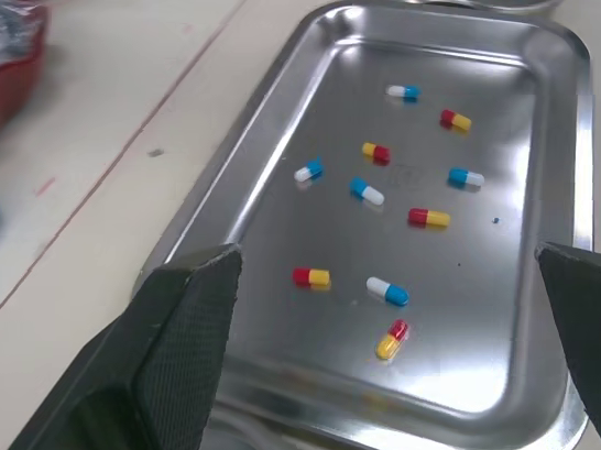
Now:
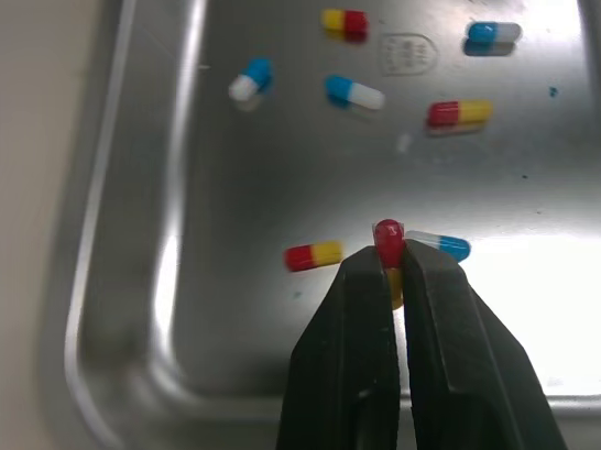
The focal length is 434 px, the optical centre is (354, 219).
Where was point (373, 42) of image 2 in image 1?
[389, 167]
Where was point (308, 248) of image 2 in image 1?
[308, 271]
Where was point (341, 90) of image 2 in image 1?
[360, 189]
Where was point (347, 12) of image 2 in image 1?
[377, 146]
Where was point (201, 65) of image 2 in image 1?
[283, 157]
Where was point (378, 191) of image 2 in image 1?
[363, 252]
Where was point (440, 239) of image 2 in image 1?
[389, 286]
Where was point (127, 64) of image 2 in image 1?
[242, 145]
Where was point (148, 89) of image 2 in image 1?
[248, 162]
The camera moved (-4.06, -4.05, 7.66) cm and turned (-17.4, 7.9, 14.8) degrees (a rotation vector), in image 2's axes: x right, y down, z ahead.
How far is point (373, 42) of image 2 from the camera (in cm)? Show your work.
Match in image 1: (389, 167)
Lens distortion: small
With the camera's turn undone = (389, 167) rotated by (17.4, -7.9, -14.8) degrees = (296, 25)
Disparity in x = 296 - 373 = -77 px
Pixels from centre = 296 - 354 = -58 px
Depth = (focal length · move right - pixels from centre · move ahead) / disparity = (434 · (-4.06) - (-58) · 7.66) / (-77) = (-1762.04 - (-444.28)) / (-77) = -1317.76 / (-77) = 17.1 cm
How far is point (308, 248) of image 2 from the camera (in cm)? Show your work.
Match in image 1: (308, 271)
Lens distortion: small
With the camera's turn undone = (308, 271) rotated by (17.4, -7.9, -14.8) degrees = (244, 157)
Disparity in y = 157 - 248 = -91 px
Pixels from centre = 157 - 219 = -62 px
Depth = (focal length · move down - pixels from centre · move ahead) / disparity = (434 · (-4.05) - (-62) · 7.66) / (-91) = (-1757.7 - (-474.92)) / (-91) = -1282.78 / (-91) = 14.1 cm
